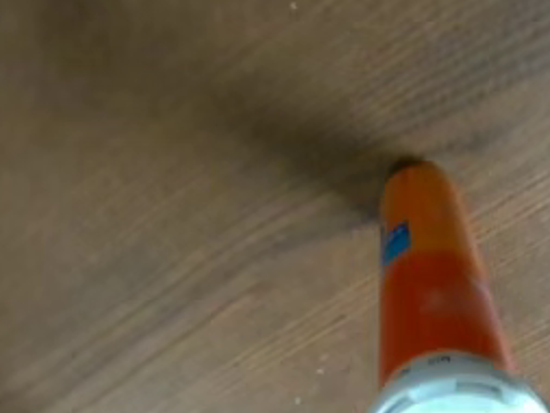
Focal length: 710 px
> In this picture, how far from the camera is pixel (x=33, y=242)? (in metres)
approx. 0.269 m
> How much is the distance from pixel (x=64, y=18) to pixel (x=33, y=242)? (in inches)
approx. 3.2 in
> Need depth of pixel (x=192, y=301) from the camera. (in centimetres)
approx. 26.8 cm
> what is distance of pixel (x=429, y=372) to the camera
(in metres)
approx. 0.119 m
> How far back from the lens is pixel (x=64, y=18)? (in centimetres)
approx. 24.0 cm
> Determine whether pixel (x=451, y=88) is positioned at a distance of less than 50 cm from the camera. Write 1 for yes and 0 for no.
1
